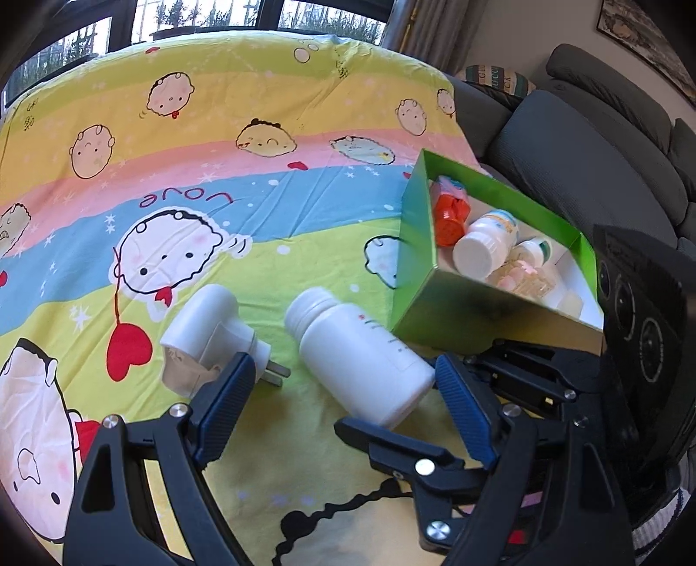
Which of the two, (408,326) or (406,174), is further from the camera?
(406,174)

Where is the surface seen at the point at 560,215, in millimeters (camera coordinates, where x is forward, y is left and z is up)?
(538, -575, 189)

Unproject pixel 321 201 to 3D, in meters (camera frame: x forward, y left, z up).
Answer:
(0.274, 0.030, 0.089)

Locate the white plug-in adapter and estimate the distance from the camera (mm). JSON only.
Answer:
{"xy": [213, 335], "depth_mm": 110}

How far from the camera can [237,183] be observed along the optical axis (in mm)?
265

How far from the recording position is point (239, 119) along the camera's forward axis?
13.02 inches

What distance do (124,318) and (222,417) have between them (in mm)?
135

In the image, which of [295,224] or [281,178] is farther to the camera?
[281,178]

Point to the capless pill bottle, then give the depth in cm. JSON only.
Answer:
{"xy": [363, 355], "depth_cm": 11.9}

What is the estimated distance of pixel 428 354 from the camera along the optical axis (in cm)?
18.1

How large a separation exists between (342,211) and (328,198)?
0.088ft

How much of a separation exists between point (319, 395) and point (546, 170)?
31.04 inches

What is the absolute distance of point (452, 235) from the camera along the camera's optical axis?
24.0cm

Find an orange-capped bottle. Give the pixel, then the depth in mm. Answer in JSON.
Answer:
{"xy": [453, 213], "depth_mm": 236}

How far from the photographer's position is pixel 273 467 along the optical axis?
0.114m

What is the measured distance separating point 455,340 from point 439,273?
66 millimetres

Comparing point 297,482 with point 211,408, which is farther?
point 297,482

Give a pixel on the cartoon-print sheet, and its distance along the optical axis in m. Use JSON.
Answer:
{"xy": [218, 174], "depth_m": 0.270}

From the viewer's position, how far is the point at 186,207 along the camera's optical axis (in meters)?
0.223

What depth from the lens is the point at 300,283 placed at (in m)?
0.198

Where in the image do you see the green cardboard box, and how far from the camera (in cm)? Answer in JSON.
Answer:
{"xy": [435, 283], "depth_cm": 13.7}

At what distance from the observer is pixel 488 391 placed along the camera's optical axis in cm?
8.1
